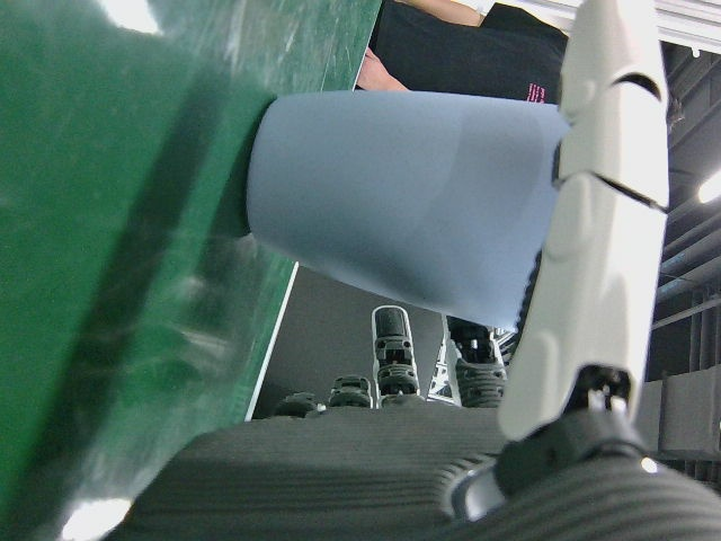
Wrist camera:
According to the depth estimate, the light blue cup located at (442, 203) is 0.117 meters from the camera.
